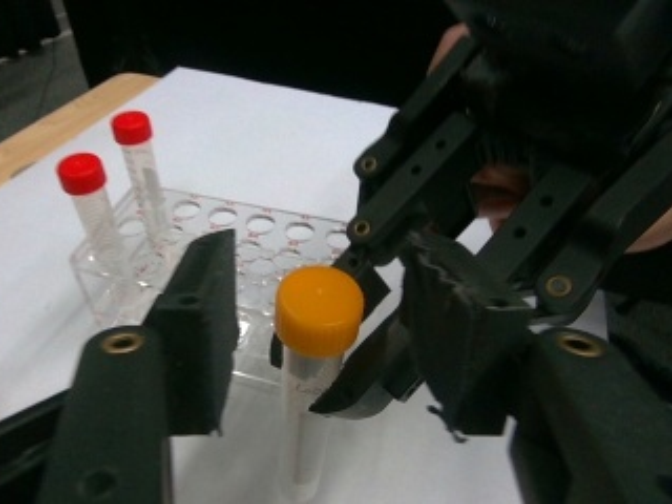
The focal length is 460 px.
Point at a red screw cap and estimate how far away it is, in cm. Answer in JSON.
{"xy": [80, 169], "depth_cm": 21.1}
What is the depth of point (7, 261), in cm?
34.7
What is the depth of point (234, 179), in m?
0.424
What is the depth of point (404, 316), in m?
0.110
